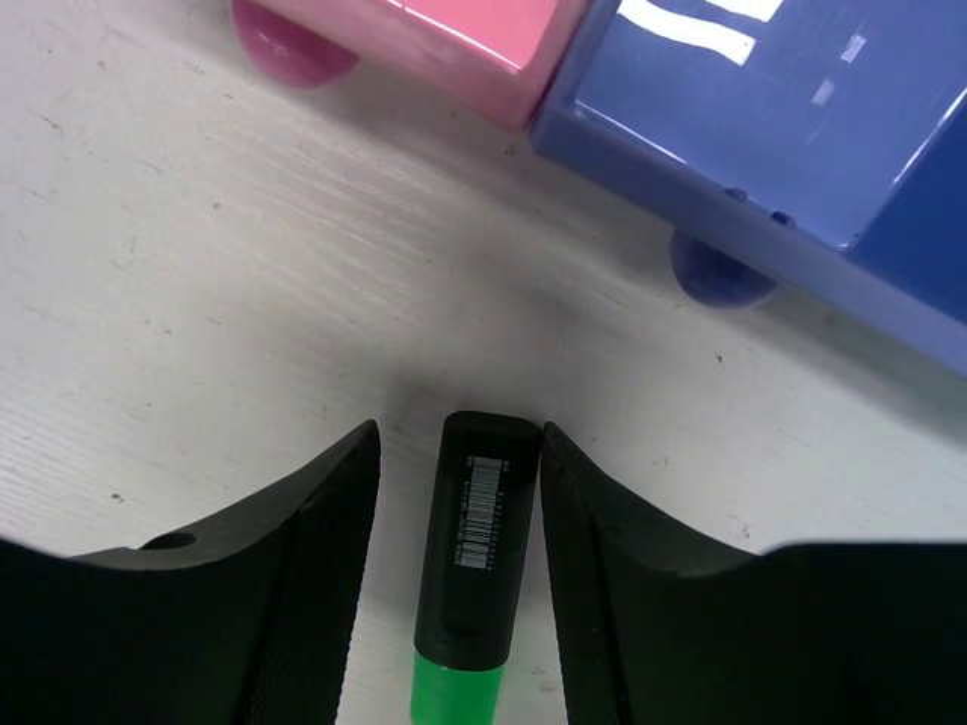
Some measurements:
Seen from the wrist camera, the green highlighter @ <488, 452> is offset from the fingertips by 0.8 centimeters to the right.
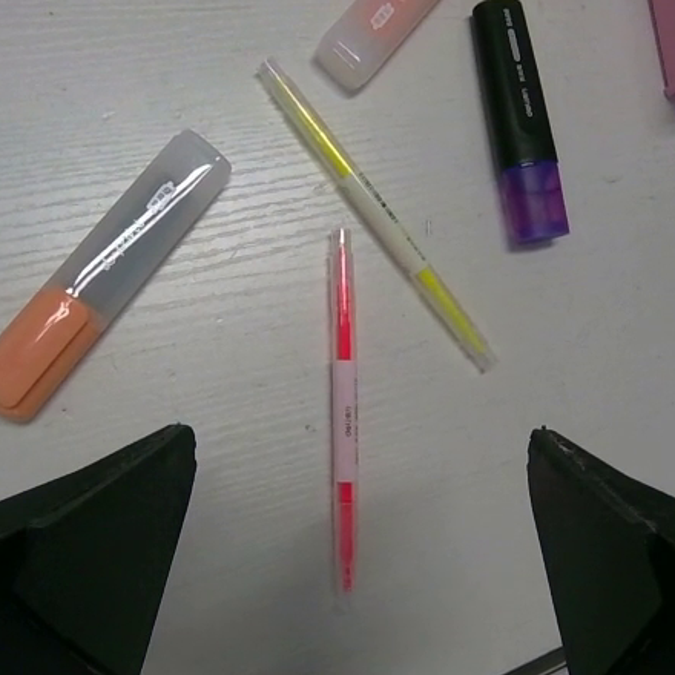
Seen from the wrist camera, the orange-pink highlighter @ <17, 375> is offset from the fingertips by 11.3 centimeters to the left.
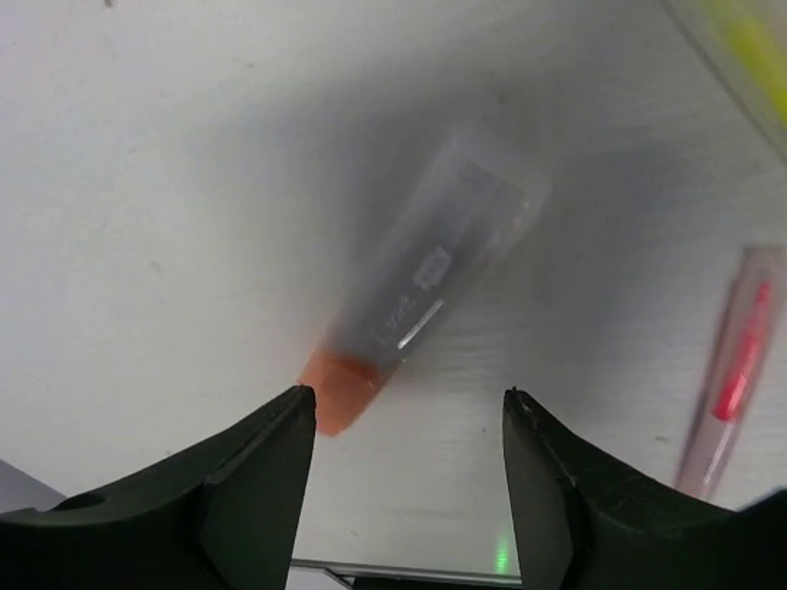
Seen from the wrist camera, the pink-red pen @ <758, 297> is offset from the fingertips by 7.8 centimeters to the right.
